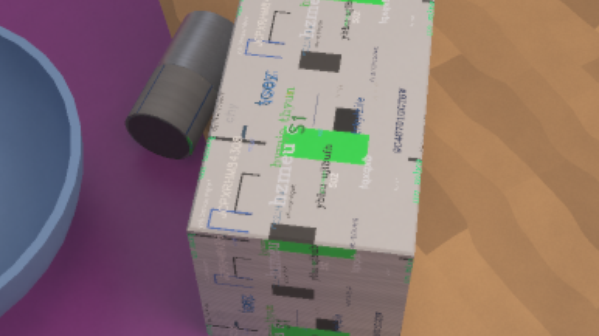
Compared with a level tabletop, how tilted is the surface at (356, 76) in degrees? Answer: 0
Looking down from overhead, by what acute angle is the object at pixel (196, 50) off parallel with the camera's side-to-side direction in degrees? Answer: 70
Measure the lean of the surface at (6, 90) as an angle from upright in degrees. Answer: 28
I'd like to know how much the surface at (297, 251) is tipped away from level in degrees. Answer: 90
